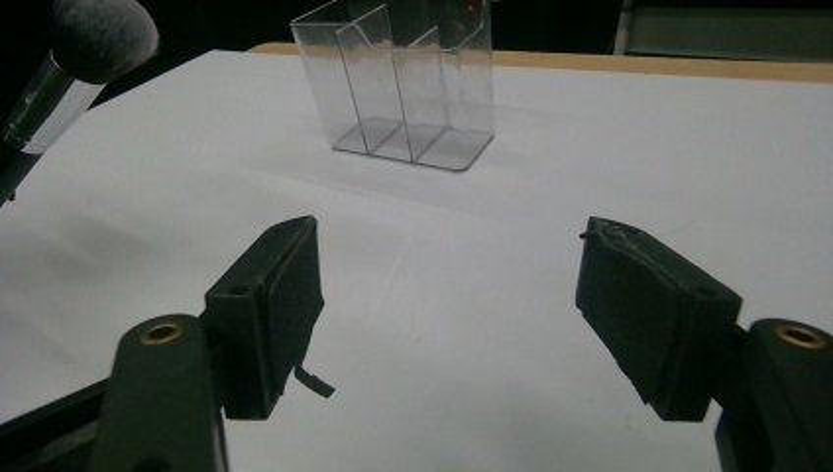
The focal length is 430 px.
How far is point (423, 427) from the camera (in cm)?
17.3
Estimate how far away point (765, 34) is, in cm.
124.6
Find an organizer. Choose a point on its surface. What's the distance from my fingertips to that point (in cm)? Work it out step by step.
Where the fingertips would meet: pixel (449, 260), depth ≈ 11.2 cm
Organizer: pixel (397, 54), depth ≈ 26.2 cm
Ahead = object depth - fingertip depth = 26.2 - 11.2 = 15.0 cm
Right of the fingertips ≈ -2.0 cm
Down from the fingertips ≈ -11.8 cm
Straight-line distance = √(ahead² + right² + down²) = √(15.0² + (-2.0)² + (-11.8)²) = 19.2 cm
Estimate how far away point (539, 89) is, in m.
0.38
